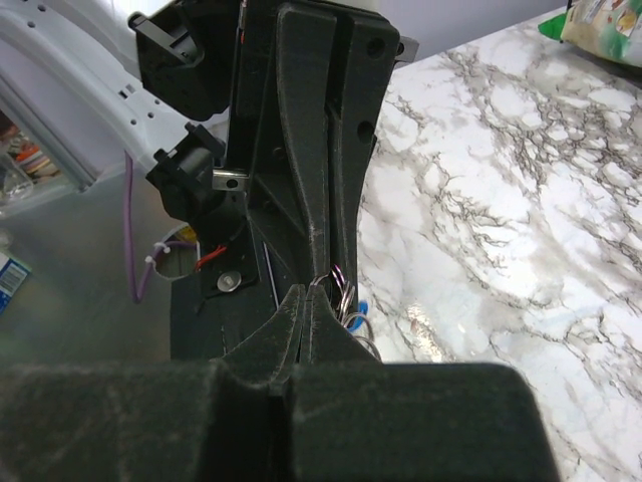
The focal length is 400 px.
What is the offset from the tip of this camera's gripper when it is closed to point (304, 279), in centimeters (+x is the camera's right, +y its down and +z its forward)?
(-0.2, -0.4, 1.6)

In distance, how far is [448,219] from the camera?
0.452 meters

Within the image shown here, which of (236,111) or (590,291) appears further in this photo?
(590,291)

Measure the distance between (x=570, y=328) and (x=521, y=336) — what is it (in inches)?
1.64

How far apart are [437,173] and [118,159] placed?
56.6 cm

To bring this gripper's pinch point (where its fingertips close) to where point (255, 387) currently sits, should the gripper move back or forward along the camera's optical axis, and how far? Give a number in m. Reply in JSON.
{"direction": "back", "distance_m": 0.106}

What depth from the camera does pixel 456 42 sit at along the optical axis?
720 millimetres

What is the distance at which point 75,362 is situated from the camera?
17.94 inches

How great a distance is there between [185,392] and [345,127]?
0.143 metres

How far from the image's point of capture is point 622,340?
32.4 cm

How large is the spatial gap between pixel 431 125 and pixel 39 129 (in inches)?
24.27

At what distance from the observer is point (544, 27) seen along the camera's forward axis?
0.573m

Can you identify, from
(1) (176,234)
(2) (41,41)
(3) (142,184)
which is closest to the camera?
(2) (41,41)

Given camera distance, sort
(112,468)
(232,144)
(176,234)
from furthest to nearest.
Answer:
(176,234), (232,144), (112,468)

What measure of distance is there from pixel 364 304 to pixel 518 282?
0.496ft

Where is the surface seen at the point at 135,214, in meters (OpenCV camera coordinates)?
(-0.292, -0.045, 0.609)

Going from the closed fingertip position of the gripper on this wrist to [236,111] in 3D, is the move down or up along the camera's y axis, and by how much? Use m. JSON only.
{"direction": "up", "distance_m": 0.078}

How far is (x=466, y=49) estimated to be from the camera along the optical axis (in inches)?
26.53

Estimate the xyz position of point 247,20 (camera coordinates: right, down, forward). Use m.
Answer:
(-0.029, -0.086, 0.150)

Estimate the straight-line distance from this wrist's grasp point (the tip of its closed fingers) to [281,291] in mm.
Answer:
308

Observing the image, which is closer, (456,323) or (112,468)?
(112,468)

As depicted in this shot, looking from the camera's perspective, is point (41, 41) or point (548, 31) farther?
point (548, 31)

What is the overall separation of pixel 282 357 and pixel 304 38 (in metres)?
0.119

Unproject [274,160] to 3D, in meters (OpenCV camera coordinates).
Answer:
(-0.023, -0.039, 0.185)

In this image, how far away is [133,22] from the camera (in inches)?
10.27

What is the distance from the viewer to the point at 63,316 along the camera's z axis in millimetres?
509

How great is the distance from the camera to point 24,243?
64.3 cm
